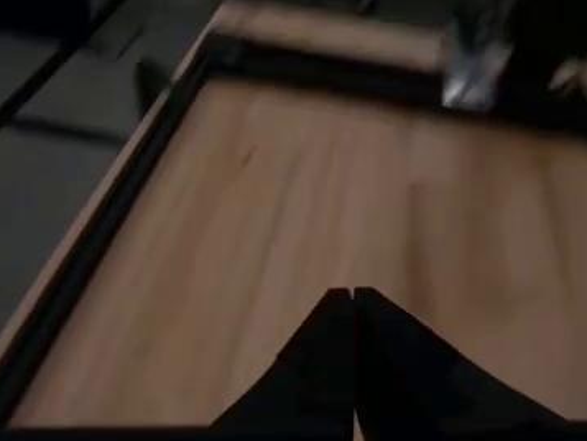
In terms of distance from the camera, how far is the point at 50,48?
85.36 inches

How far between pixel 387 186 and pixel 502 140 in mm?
162

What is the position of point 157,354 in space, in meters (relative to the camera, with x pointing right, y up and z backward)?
(-0.098, -0.097, -0.385)

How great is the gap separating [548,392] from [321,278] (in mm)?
189

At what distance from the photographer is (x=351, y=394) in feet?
0.209

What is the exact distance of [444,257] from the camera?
0.464 meters

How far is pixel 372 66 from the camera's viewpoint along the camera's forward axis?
63.7cm

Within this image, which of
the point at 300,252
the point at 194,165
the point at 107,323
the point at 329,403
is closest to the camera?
the point at 329,403

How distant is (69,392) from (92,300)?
7.5cm

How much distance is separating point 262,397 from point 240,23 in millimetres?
710

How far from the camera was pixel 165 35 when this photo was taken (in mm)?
2289

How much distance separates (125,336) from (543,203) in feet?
1.329

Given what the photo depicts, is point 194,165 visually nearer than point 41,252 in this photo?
Yes

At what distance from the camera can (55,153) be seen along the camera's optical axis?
5.724 feet

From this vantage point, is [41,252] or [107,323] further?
[41,252]

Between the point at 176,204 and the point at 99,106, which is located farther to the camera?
the point at 99,106

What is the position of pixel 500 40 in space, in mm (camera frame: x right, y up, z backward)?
(221, 192, -560)

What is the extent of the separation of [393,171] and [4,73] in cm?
198.4

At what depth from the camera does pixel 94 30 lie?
2.287 meters

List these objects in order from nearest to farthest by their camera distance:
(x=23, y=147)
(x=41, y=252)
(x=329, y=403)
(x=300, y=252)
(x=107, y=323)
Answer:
(x=329, y=403)
(x=107, y=323)
(x=300, y=252)
(x=41, y=252)
(x=23, y=147)

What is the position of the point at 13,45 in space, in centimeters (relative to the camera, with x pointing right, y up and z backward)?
(-113.4, 71.1, -216.8)

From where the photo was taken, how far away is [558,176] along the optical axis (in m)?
0.547

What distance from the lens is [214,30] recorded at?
66.8 cm
